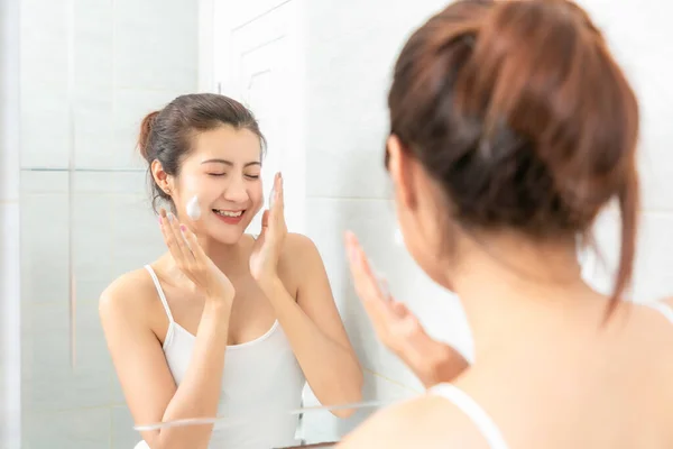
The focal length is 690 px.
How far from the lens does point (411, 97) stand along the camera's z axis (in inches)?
19.1

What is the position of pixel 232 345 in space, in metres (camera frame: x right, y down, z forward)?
(-0.12, 0.14, 0.81)

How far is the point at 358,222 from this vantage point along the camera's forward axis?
880 mm

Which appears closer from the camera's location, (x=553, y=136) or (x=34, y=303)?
(x=553, y=136)

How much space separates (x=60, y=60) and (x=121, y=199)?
187 mm

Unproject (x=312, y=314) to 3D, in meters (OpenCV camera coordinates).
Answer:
(-0.03, 0.11, 0.86)

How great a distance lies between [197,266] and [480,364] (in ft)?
1.37

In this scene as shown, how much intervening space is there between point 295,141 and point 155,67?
0.19m

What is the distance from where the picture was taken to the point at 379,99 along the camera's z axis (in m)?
0.83

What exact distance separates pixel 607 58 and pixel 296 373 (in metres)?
0.54

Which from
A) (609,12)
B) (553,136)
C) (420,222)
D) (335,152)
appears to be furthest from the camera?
(335,152)

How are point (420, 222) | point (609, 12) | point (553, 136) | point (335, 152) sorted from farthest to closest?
point (335, 152), point (609, 12), point (420, 222), point (553, 136)

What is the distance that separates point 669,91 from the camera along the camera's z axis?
2.32ft

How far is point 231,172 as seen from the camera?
792 millimetres

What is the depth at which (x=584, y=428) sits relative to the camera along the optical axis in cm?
45

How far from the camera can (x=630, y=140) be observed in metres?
0.46

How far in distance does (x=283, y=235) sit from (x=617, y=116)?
475 mm

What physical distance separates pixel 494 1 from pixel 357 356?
0.52 metres

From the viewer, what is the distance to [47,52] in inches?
33.1

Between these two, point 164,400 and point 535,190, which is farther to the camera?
point 164,400

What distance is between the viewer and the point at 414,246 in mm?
549

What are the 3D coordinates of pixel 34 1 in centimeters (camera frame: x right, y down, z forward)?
(-37, -27, 84)

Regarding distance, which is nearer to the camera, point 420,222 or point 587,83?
point 587,83
